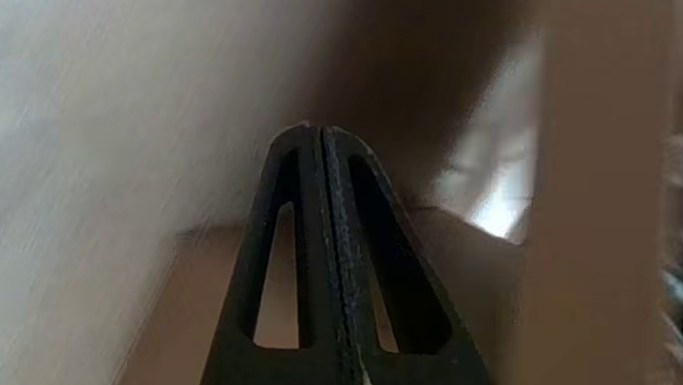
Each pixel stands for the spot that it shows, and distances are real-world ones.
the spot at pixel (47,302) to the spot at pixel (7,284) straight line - 2.2 centimeters
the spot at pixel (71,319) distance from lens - 23.1 centimeters
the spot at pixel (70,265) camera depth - 21.8 centimeters
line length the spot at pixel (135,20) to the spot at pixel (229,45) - 4.9 centimeters
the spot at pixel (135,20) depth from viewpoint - 19.2 centimeters
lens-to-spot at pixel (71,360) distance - 24.2 centimeters
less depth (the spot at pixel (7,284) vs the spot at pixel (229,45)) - the spot at pixel (7,284)
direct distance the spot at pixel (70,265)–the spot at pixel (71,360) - 4.6 centimeters
